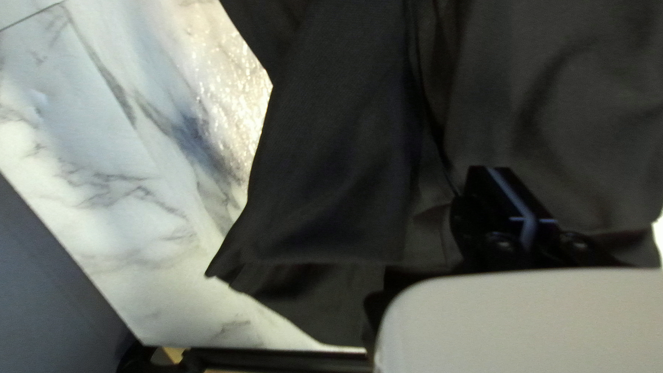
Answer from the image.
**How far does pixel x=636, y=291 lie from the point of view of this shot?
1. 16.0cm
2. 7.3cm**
2

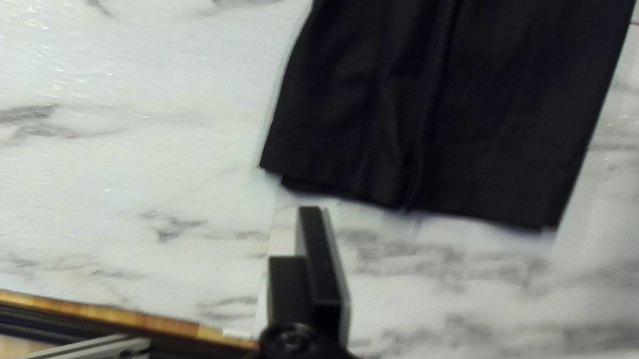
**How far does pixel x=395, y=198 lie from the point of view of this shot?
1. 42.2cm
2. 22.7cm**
1

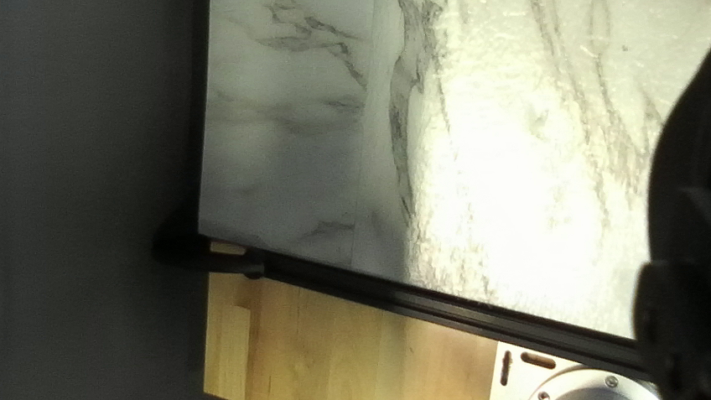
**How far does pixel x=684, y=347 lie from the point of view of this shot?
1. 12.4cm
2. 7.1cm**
1

